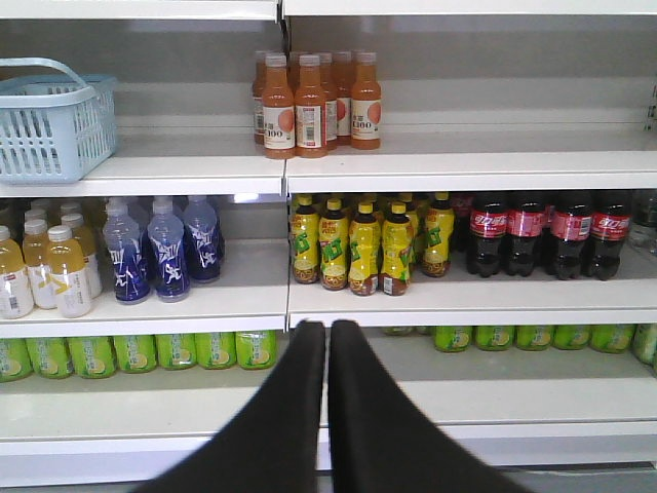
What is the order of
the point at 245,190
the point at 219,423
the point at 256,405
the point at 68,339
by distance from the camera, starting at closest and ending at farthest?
the point at 256,405 → the point at 245,190 → the point at 219,423 → the point at 68,339

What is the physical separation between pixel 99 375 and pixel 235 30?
87.7cm

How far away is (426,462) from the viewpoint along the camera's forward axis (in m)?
0.064

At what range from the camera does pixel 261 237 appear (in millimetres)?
1373

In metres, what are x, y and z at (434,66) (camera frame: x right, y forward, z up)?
(0.253, 1.195, 0.385)

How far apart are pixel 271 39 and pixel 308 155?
326mm

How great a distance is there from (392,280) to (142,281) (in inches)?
21.02

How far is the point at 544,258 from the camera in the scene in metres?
1.195

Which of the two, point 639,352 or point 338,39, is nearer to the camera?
point 338,39

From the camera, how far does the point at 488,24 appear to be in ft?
3.770

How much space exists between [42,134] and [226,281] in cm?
49.5

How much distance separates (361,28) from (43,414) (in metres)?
1.116

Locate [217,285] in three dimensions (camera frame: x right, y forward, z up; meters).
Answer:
(-0.251, 1.160, -0.126)

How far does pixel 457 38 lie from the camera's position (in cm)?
117.1

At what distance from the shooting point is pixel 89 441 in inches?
41.92

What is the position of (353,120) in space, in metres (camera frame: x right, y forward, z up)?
(0.057, 1.095, 0.236)

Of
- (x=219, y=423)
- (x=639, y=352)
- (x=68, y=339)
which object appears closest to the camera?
(x=219, y=423)

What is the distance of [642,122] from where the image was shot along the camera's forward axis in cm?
125.5

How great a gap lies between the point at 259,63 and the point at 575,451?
3.636ft

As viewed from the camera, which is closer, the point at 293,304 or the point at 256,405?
the point at 256,405

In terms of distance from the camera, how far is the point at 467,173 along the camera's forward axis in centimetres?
94.7

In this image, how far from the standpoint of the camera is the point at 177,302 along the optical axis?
1.093 m

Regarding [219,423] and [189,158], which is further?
[219,423]
